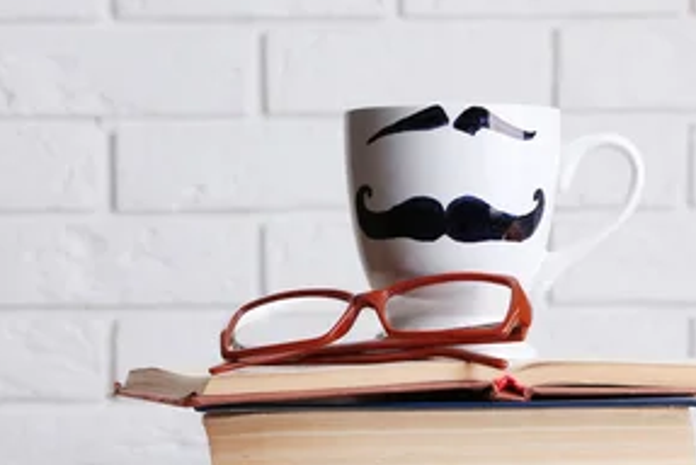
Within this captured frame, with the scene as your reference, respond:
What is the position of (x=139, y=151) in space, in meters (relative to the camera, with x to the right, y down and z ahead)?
(-0.17, -0.07, 1.46)

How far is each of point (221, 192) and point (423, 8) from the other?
23 centimetres

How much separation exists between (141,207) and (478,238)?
71cm

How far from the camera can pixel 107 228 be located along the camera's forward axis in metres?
1.46

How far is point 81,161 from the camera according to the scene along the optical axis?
1463 mm

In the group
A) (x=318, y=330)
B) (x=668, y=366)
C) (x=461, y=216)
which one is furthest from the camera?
(x=318, y=330)

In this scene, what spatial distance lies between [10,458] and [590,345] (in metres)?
0.49

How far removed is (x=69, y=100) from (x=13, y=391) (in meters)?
0.25

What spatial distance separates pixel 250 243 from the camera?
146cm

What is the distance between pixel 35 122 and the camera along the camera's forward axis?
1.46m

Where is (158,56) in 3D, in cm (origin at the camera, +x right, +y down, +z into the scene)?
(-16, -15, 147)

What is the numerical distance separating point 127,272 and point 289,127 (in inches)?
7.2

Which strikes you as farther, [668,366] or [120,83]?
[120,83]

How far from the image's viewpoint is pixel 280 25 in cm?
148

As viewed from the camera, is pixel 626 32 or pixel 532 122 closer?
pixel 532 122

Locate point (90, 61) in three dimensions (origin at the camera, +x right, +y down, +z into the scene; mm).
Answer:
(-215, -143, 1470)

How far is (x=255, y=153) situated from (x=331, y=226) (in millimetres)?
88

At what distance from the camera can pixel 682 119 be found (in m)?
1.48

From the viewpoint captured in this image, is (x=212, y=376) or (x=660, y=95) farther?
(x=660, y=95)

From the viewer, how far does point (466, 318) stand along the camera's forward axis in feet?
2.57

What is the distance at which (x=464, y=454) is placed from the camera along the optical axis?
2.20 feet

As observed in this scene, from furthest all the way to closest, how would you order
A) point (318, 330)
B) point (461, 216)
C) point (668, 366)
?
point (318, 330)
point (461, 216)
point (668, 366)

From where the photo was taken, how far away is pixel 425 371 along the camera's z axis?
662 millimetres
